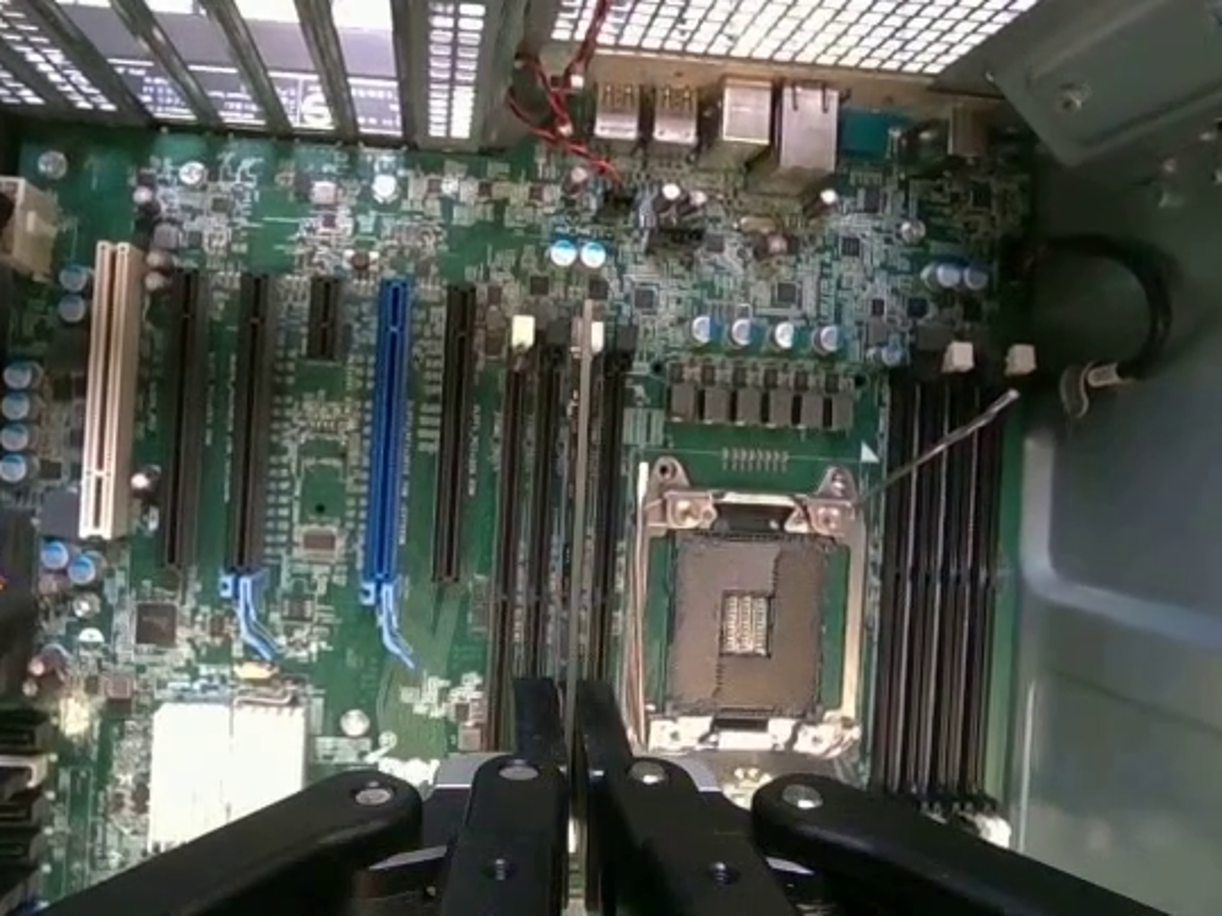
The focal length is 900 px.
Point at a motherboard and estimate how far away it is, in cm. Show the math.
Location: (377, 436)
Opposite edges: (24, 514), (872, 492)
Size in the image = sqrt((872 - 24)^2 + (514 - 492)^2) = 848 px
Physical size: about 26.3 cm
Depth = focal length * physical size / size in the image = 900 * 26.3 / 848 = 27.9 cm
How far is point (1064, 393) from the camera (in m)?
0.274
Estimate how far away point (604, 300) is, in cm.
28.2
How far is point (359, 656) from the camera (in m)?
0.276
